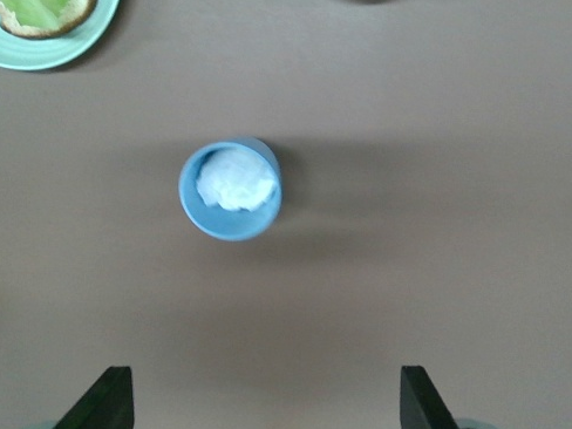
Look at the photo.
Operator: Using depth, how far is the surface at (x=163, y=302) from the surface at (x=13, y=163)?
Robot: 21.1 centimeters
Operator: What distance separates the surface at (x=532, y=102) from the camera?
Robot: 41.8 centimeters
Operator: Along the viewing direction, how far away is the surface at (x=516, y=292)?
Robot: 48.2 centimeters
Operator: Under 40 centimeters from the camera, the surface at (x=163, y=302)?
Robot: No
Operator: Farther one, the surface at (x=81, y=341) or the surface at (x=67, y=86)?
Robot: The surface at (x=81, y=341)
